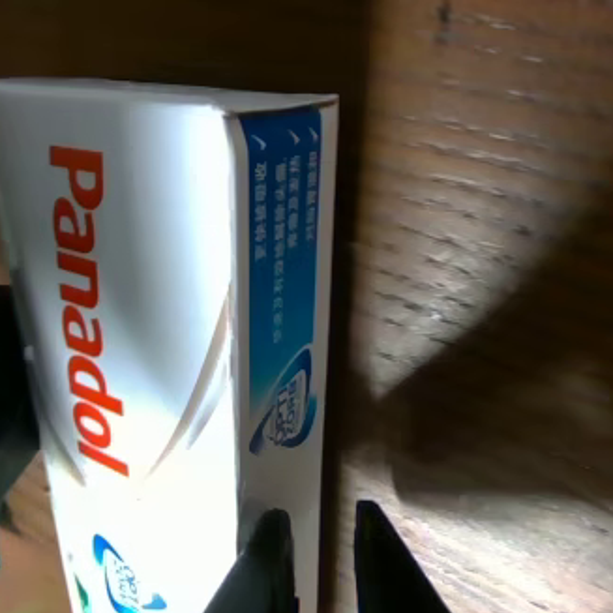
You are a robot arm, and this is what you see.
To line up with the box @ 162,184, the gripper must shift left.
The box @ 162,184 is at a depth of 0.070 metres.
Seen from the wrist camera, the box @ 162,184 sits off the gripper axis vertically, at 0.058 metres up.
